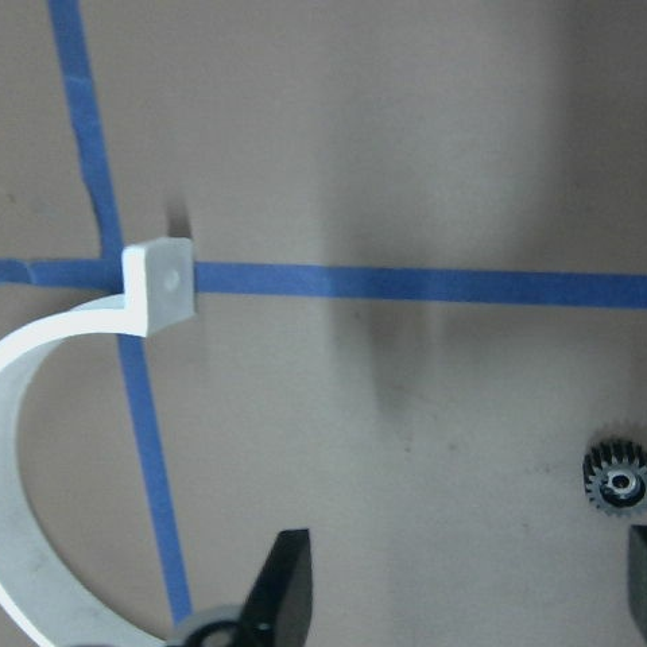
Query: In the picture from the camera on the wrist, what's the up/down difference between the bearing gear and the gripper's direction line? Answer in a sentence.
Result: Aligning the fingers with the bearing gear, as seen in the wrist camera, takes a vertical move of 0.8 cm up.
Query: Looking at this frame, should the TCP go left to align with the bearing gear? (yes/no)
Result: No.
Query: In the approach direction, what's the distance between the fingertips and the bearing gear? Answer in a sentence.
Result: Along the gripper's pointing direction, the bearing gear lies ahead of the fingertips by 3.0 cm.
